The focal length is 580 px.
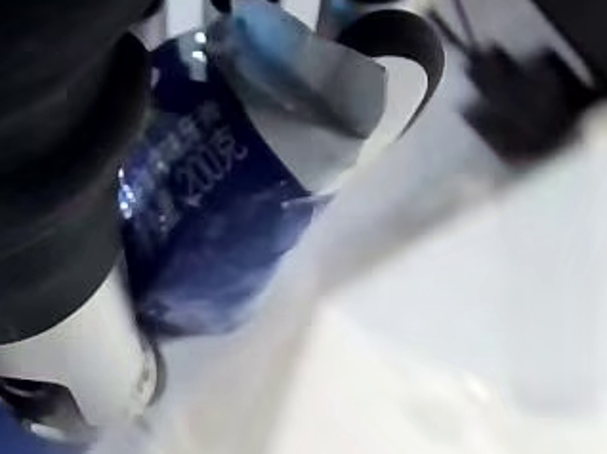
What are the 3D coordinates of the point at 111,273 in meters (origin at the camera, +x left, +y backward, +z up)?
(0.030, -0.090, -0.008)

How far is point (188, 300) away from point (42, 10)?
7.6cm

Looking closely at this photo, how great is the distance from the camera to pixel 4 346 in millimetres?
82

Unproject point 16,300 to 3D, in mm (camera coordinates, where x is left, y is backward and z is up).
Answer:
(39, -74, -10)

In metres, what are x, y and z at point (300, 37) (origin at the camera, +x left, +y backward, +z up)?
(0.000, -0.100, 0.033)

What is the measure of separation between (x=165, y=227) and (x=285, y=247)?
0.025m

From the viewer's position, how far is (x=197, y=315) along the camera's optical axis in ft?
0.394

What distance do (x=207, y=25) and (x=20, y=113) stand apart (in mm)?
61

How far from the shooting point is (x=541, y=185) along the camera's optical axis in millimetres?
319

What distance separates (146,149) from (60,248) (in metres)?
0.039

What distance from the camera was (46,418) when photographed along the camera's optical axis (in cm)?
10.0

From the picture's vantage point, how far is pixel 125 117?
2.68 inches

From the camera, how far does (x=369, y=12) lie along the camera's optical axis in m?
0.105

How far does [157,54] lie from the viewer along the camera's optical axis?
0.348ft

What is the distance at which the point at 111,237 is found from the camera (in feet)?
0.278

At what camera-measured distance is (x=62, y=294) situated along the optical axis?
79 mm
